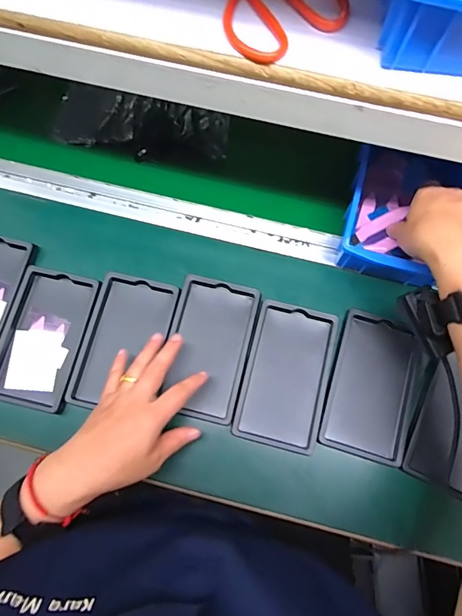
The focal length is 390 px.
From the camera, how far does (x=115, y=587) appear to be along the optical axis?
0.256 meters

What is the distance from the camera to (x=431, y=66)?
28.5cm

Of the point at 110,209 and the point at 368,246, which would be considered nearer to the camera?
the point at 368,246

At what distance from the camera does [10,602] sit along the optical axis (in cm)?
23.8

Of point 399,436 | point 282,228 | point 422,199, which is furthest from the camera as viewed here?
point 282,228

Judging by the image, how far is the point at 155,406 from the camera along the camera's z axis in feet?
1.216

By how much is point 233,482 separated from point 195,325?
183 millimetres

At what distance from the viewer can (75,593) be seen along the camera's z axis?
24.8cm

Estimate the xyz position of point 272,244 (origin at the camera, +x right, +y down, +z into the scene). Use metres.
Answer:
(0.054, -0.083, 0.515)

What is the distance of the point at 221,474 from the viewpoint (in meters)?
0.435

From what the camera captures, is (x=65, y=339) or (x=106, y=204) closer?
(x=65, y=339)

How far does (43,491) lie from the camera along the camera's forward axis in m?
0.328

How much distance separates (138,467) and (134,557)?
0.079 meters

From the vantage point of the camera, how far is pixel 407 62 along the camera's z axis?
0.286 metres

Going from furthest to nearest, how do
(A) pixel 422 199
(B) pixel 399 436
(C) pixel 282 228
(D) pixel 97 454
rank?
(C) pixel 282 228
(B) pixel 399 436
(A) pixel 422 199
(D) pixel 97 454

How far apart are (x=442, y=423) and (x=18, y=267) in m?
0.525

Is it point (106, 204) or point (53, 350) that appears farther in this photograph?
point (106, 204)

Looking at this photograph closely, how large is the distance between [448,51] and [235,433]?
1.260ft

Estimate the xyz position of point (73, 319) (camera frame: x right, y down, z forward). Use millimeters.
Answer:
(-186, 13, 465)

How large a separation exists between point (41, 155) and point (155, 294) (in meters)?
0.343

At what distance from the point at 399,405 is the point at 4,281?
0.491 metres

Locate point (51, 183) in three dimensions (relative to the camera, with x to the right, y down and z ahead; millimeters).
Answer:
(-242, -168, 530)

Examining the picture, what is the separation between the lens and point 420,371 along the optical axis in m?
0.457
